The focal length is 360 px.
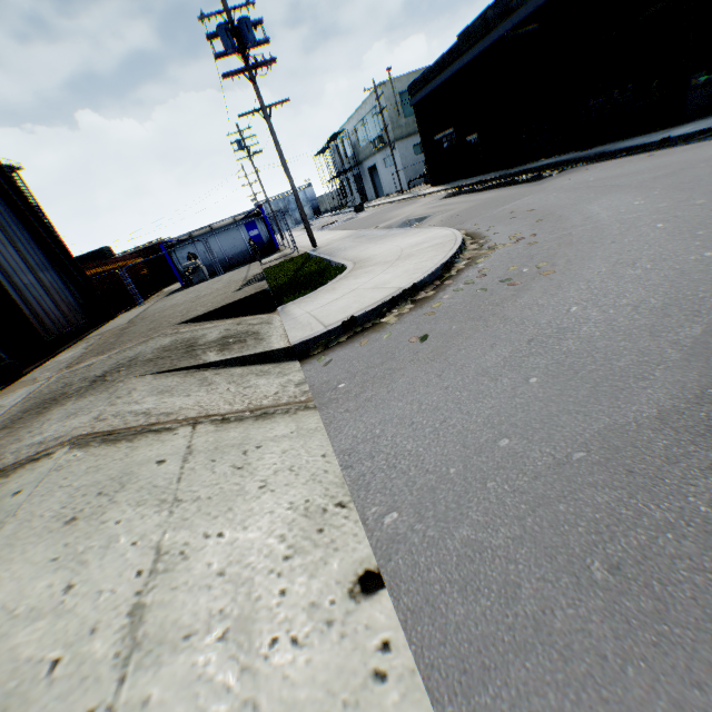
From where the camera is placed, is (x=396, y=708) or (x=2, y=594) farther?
(x=2, y=594)

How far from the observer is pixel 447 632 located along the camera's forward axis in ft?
5.35

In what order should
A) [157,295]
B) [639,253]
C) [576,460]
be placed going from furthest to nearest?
[157,295], [639,253], [576,460]

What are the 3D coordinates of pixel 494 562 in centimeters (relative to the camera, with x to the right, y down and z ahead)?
(71, 106, 183)

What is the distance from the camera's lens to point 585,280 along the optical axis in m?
4.41

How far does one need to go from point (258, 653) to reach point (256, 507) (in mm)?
945

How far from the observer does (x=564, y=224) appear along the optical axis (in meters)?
7.00

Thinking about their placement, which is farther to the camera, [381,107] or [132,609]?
[381,107]

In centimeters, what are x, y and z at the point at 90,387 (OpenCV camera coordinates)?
(-381, 46, 511)

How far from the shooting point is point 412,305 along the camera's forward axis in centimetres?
573

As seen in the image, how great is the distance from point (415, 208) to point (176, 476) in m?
20.2

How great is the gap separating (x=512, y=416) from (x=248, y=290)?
278 inches

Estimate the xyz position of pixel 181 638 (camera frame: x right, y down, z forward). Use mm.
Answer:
(-831, 1345, 1698)

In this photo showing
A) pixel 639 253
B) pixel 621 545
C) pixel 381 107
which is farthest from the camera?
pixel 381 107

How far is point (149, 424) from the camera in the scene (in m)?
3.64

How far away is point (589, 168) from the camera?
12.0 metres

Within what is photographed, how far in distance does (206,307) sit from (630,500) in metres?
8.30

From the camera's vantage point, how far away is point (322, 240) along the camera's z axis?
64.1ft

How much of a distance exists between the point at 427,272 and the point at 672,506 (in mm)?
5232

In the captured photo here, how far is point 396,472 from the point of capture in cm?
262

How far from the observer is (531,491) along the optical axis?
212 centimetres

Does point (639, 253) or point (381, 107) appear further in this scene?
point (381, 107)

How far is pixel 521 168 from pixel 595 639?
20920mm
